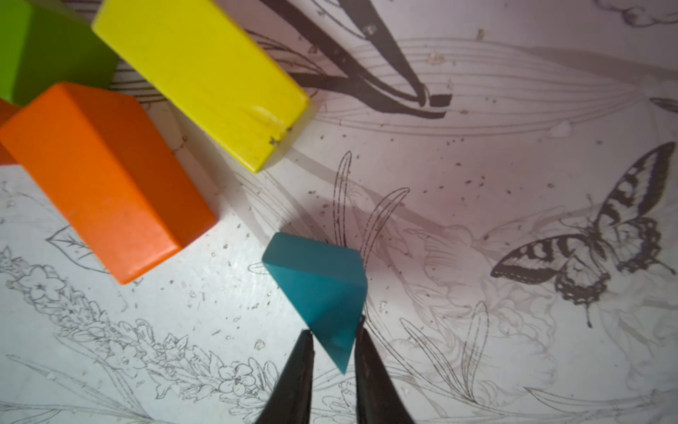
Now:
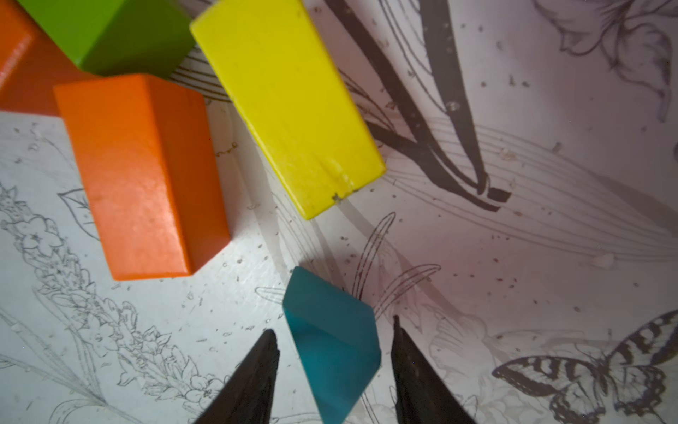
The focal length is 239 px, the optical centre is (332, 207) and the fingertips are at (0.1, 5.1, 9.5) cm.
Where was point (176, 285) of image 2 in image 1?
[177, 288]
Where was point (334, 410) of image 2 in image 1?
[341, 349]
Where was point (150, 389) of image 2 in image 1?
[186, 393]
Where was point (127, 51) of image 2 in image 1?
[52, 75]
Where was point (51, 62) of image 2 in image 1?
out of view
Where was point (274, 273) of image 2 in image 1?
[259, 247]
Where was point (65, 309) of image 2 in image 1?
[87, 344]
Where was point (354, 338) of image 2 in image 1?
[341, 276]
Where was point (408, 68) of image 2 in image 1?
[316, 8]
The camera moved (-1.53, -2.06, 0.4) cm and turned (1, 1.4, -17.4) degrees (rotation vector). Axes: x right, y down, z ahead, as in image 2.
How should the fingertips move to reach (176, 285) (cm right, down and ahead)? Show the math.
Same point in image 1: (177, 288)
Lens distortion: small
Corrected for the turn = (177, 288) rotated by (-1, -1.4, 17.4) degrees = (150, 242)
Shift in y = 242 - 285 = -43 px
Pixels from centre = 242 - 207 = 35 px
Depth = (focal length * move down - pixels from centre * move ahead) / shift = (239 * (-2.06) - 35 * 0.4) / (-43) = (-492.34 - 14) / (-43) = -506.34 / (-43) = 11.8 cm
Right of the camera: about -7.7 cm
Down from the camera: about 3.6 cm
Offset = (right, down, depth) - fingertips = (-7.7, 3.6, 11.8) - (0.1, 5.1, 9.5) = (-7.8, -1.5, 2.3) cm
Would the fingertips close on that exact spot? no
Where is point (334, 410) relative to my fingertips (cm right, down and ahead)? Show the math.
Same point in image 1: (341, 349)
Lens distortion: small
Corrected for the turn = (341, 349) rotated by (-1, -1.4, 17.4) degrees = (291, 350)
Shift in y = 350 - 410 = -60 px
Pixels from centre = 350 - 207 = 143 px
Depth = (focal length * move down - pixels from centre * move ahead) / shift = (239 * (-2.06) - 143 * 0.4) / (-60) = (-492.34 - 57.2) / (-60) = -549.54 / (-60) = 9.2 cm
Right of the camera: about 0.1 cm
Down from the camera: about 7.2 cm
Offset = (right, down, depth) - fingertips = (0.1, 7.2, 9.2) - (0.1, 5.1, 9.5) = (0.0, 2.1, -0.3) cm
Would the fingertips close on that exact spot? maybe
